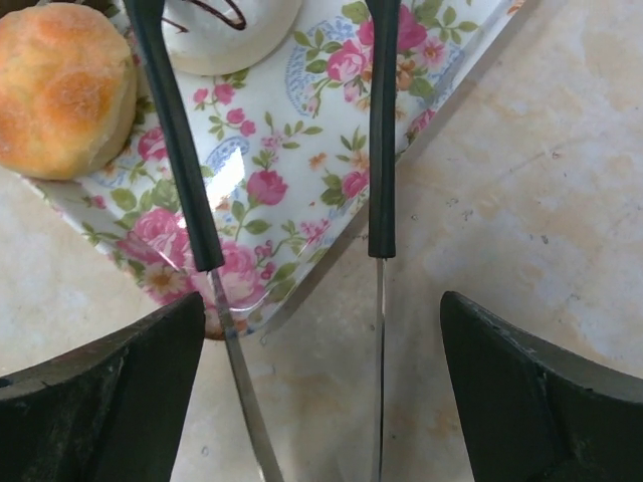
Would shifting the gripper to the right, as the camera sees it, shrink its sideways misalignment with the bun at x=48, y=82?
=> No
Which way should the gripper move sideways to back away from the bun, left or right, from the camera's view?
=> Right
